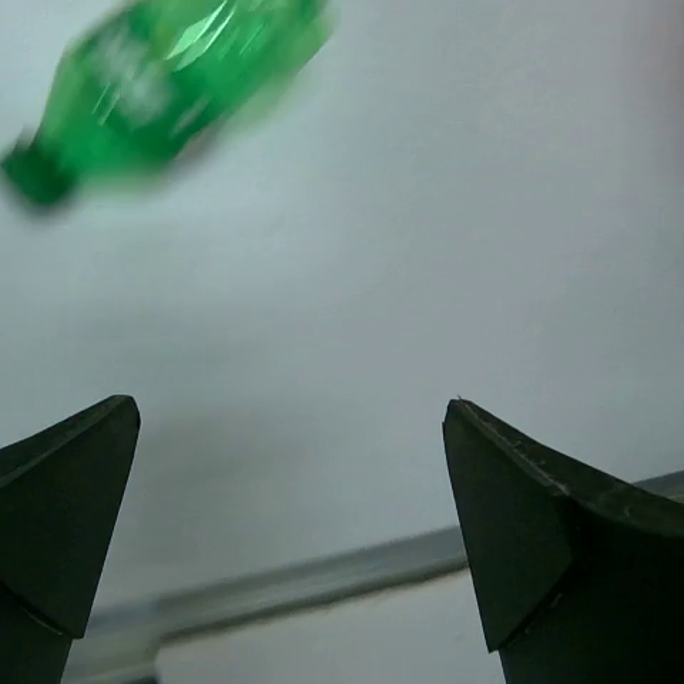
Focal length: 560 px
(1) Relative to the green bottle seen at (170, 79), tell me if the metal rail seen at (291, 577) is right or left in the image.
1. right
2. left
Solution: 1
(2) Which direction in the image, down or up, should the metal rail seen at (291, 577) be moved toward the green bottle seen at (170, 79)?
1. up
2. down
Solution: 1
